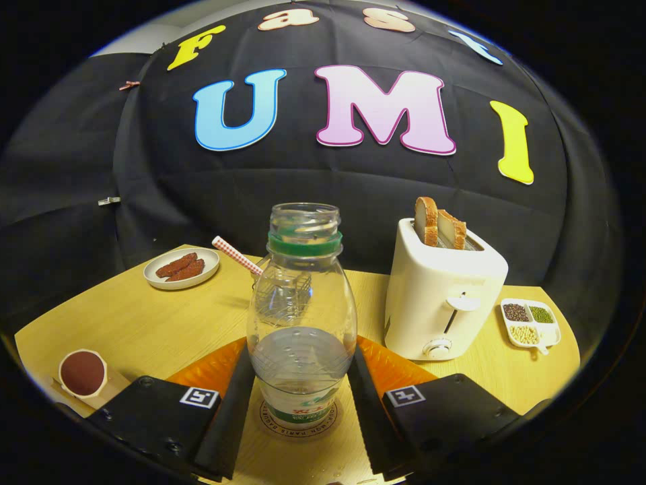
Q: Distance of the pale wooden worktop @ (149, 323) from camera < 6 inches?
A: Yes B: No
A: B
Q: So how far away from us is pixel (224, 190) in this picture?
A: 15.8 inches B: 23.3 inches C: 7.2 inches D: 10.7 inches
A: B
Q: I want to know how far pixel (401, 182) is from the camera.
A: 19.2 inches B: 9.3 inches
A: A
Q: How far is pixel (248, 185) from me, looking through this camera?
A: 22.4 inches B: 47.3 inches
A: A
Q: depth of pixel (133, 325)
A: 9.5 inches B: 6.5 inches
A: A
